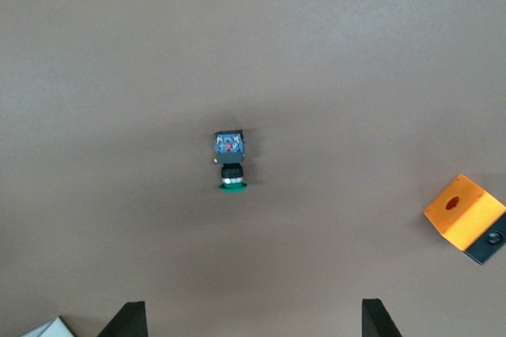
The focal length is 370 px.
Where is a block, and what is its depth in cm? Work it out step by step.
Location: (464, 213)
Opposite edges: (443, 190), (501, 247)
Span in the image = √((501 − 443)² + (247 − 190)²) = 81 px
Real span ≈ 9.5 cm
Depth = focal length × real span ÷ span in the image = 370 × 9.5 ÷ 81 = 43.4 cm
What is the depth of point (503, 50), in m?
0.434
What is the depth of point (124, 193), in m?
0.518
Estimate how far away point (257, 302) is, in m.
0.559
